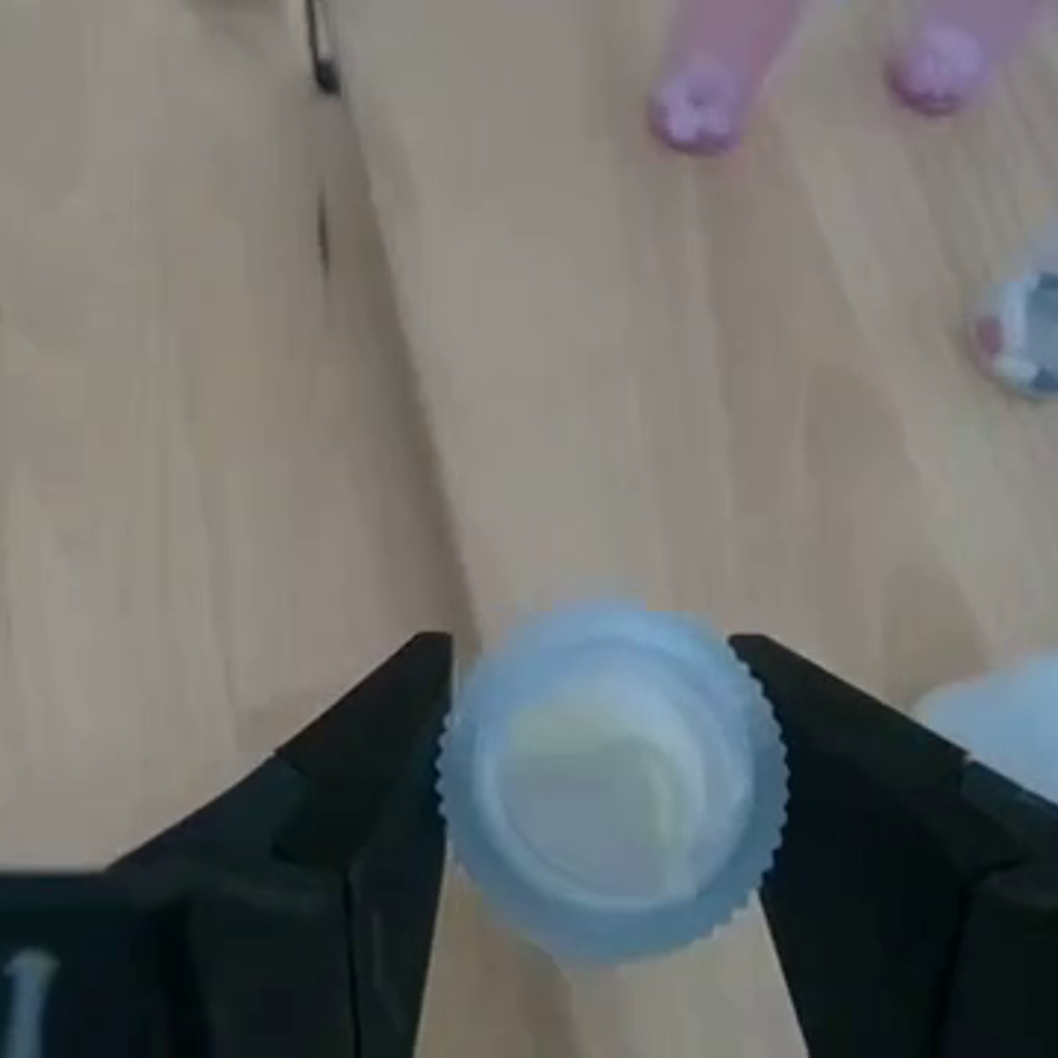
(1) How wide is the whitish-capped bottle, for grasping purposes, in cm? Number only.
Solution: 3.1
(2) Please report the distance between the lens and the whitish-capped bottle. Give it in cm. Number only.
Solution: 8.1
